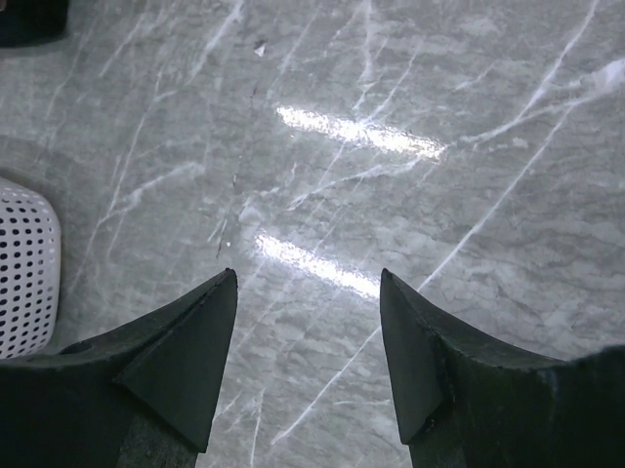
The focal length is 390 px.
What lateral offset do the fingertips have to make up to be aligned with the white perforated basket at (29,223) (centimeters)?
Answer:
It's 29.6 cm to the left.
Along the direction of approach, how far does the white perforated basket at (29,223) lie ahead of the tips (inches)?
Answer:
Around 6.9 in forward.
